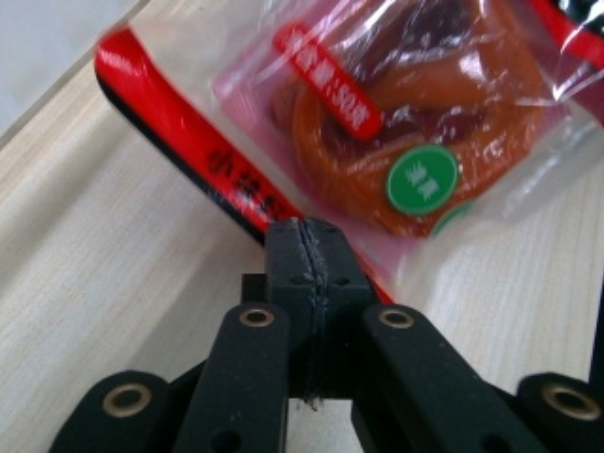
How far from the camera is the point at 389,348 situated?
6.4 cm

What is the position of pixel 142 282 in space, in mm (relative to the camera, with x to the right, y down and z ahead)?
(-48, 17, 119)

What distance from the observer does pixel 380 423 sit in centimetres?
6.9

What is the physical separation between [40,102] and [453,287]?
15.2cm

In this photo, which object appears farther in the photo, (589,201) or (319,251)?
(589,201)

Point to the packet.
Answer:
[431, 121]

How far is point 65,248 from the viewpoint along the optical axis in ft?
0.39

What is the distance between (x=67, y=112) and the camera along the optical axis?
13.4 cm

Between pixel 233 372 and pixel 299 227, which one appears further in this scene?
pixel 299 227

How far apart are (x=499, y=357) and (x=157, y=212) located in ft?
0.39

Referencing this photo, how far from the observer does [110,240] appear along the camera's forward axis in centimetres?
12.2

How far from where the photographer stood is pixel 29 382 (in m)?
0.10

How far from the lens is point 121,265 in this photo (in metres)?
0.12

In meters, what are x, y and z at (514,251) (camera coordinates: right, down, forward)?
(0.075, 0.009, 0.153)

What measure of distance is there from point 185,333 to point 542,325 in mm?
117

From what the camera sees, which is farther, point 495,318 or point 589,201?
point 589,201

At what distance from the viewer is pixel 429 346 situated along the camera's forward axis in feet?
0.21

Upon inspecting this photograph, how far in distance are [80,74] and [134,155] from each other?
0.131 ft
